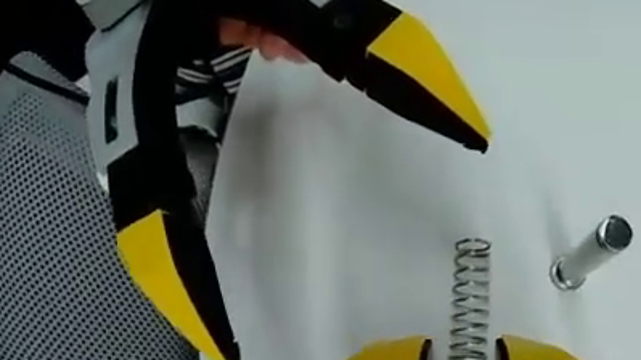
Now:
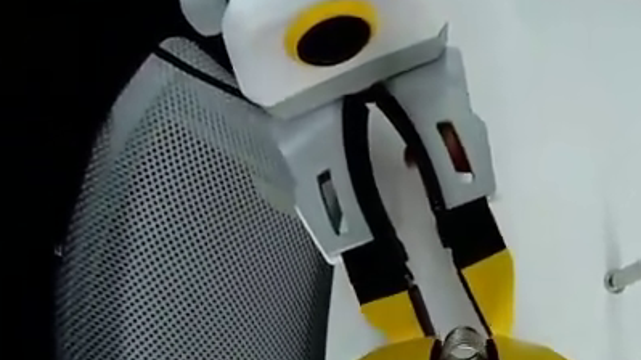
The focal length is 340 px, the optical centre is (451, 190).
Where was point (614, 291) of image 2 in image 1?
[566, 287]
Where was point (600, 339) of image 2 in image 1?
out of view
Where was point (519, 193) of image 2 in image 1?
[408, 169]
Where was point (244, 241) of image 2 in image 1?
[93, 274]
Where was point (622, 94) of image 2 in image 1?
[543, 30]
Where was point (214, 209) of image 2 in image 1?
[58, 238]
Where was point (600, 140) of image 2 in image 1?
[518, 85]
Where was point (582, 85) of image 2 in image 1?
[489, 29]
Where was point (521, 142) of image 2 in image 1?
hidden
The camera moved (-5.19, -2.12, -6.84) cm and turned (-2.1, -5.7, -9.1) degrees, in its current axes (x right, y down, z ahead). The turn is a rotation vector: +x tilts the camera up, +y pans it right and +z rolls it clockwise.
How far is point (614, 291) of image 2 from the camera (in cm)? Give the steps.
In image 1: (566, 287)
Lens distortion: too large to triangulate
Depth ≈ 20.7 cm
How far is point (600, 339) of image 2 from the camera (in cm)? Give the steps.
In image 1: out of view, so can't triangulate
Depth ≈ 19.4 cm
